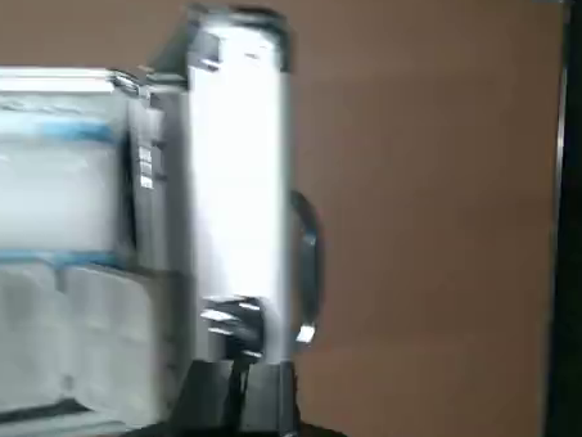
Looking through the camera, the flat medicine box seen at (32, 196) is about 32.8 centimeters away.
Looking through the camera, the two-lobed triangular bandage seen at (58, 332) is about 35.0 centimeters away.
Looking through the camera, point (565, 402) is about 61.6 centimeters away.
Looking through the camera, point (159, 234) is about 33.3 centimeters away.
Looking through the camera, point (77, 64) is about 41.7 centimeters away.
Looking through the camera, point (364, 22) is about 48.9 centimeters away.
